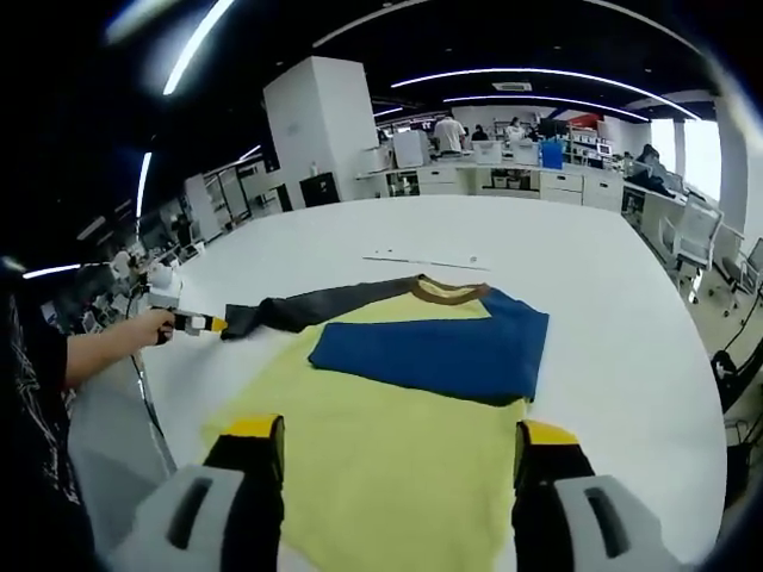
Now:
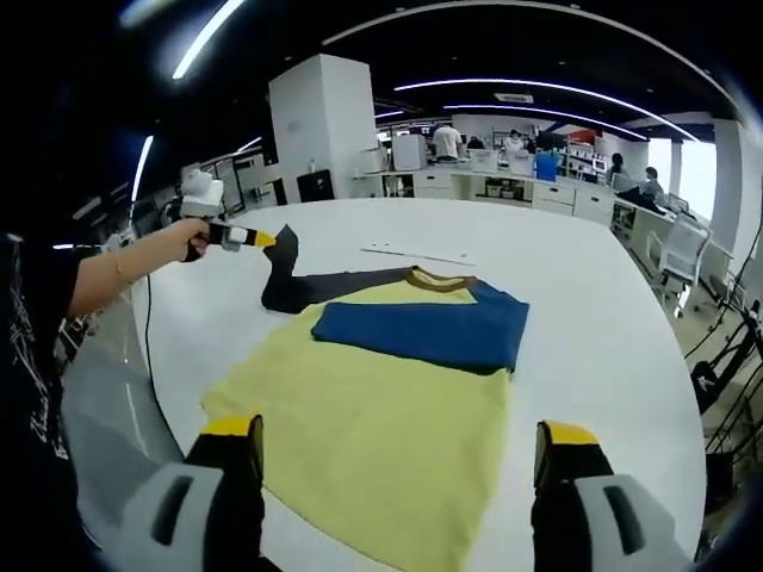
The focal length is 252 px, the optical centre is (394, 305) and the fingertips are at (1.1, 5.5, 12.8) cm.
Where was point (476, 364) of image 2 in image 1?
[490, 393]
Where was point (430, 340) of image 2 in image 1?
[438, 365]
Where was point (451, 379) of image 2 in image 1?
[461, 412]
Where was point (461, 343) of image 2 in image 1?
[474, 368]
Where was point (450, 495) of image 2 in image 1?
[457, 541]
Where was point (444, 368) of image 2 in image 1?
[453, 400]
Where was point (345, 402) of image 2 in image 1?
[345, 441]
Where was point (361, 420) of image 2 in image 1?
[363, 461]
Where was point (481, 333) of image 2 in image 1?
[495, 354]
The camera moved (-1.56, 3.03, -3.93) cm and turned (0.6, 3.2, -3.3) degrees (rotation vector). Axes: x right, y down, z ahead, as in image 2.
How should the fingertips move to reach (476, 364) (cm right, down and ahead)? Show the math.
Match in image 1: (490, 393)
Lens distortion: too large to triangulate
Depth ≈ 28.1 cm
Right of the camera ≈ 9.7 cm
Down from the camera ≈ 6.9 cm
Offset = (right, down, depth) - fingertips = (9.7, 6.9, 28.1) - (1.1, 5.5, 12.8) = (8.6, 1.4, 15.3) cm
Between the fingers? no
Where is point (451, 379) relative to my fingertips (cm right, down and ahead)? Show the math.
Match in image 1: (461, 412)
Lens distortion: too large to triangulate
Depth ≈ 27.6 cm
Right of the camera ≈ 6.5 cm
Down from the camera ≈ 8.6 cm
Offset = (right, down, depth) - fingertips = (6.5, 8.6, 27.6) - (1.1, 5.5, 12.8) = (5.4, 3.1, 14.8) cm
Between the fingers? no
